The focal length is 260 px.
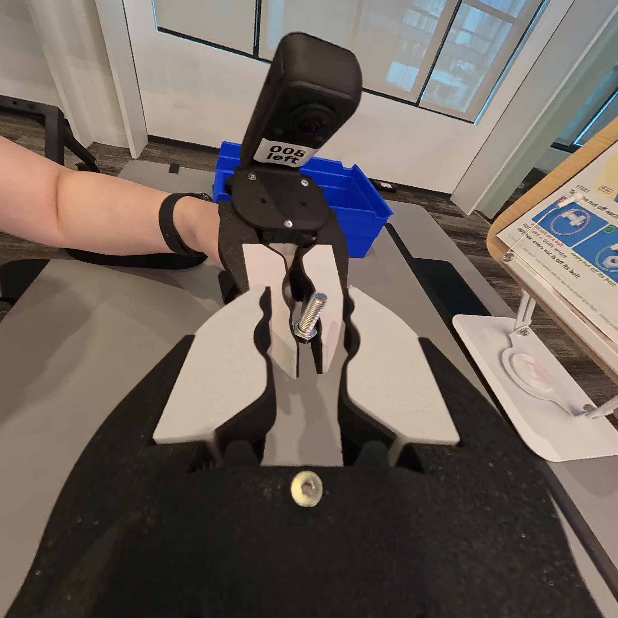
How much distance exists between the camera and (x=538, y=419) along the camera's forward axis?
0.339m

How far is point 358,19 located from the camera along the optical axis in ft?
6.746

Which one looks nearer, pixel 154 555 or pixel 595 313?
pixel 154 555

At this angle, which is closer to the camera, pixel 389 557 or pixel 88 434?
pixel 389 557

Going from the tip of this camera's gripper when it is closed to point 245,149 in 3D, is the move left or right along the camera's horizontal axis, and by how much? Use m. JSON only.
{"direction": "left", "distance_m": 0.044}

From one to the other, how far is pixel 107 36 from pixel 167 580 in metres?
2.593

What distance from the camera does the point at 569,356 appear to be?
5.375ft

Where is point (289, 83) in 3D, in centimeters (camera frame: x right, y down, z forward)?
(-0.9, -10.1, 11.6)

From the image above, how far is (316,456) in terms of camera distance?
0.835 feet

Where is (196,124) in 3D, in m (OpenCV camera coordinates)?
(-0.998, -1.642, 2.306)

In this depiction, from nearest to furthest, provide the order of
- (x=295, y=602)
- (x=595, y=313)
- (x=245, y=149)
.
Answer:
(x=295, y=602), (x=245, y=149), (x=595, y=313)

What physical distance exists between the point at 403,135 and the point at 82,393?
3280 millimetres

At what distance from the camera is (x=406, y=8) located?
2.064 meters

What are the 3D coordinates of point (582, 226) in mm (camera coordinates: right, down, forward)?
(305, -92, 289)

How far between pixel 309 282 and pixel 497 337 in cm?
40.7

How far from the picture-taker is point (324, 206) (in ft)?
0.649

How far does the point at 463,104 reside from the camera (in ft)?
8.556

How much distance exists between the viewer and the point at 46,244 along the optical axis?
0.325 metres

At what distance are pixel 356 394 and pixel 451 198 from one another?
390.0 cm

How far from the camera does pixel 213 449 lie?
6.2 centimetres

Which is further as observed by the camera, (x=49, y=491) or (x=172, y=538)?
(x=49, y=491)

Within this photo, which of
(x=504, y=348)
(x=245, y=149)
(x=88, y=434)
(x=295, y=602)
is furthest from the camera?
(x=504, y=348)

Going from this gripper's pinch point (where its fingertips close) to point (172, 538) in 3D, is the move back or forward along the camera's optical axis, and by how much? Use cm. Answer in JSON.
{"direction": "back", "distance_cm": 10.0}

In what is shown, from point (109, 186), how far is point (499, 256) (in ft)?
1.617

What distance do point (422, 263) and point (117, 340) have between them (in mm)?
535

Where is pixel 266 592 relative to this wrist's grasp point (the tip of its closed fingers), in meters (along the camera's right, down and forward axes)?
(-0.005, 0.051, -0.105)

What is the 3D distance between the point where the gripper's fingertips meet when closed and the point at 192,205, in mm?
175
